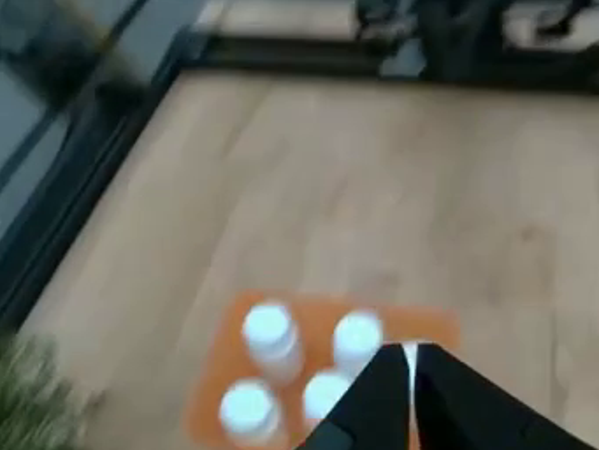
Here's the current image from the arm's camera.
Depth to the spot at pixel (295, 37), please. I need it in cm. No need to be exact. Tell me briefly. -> 76 cm or so.
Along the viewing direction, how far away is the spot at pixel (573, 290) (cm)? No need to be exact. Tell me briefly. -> I'd estimate 49 cm.
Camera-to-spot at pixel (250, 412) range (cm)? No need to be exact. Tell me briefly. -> About 39 cm from the camera.
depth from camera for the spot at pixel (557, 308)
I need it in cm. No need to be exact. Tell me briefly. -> About 48 cm.
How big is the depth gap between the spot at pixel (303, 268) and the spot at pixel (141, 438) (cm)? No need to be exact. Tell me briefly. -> I'd say 8 cm.
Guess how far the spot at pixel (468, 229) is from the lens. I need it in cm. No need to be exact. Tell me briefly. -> It's roughly 55 cm from the lens.
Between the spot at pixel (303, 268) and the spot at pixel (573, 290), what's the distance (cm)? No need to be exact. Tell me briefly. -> ~25 cm
